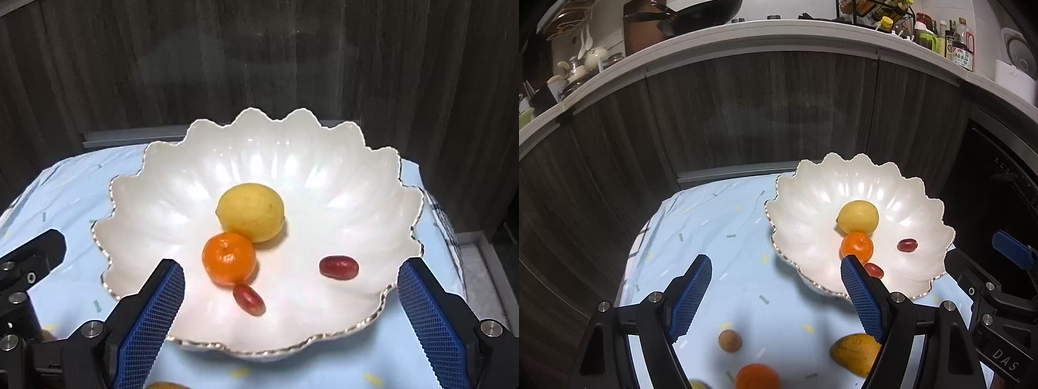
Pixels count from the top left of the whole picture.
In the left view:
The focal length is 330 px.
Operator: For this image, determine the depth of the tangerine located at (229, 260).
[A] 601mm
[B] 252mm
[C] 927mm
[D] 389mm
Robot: B
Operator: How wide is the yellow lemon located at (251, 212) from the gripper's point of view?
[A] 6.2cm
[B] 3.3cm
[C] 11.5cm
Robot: A
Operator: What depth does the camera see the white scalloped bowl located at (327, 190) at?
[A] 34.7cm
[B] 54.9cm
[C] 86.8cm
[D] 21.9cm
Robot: A
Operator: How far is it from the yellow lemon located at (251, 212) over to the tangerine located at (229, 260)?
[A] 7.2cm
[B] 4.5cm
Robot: B
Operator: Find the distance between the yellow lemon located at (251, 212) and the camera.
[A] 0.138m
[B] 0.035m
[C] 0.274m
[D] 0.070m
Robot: C
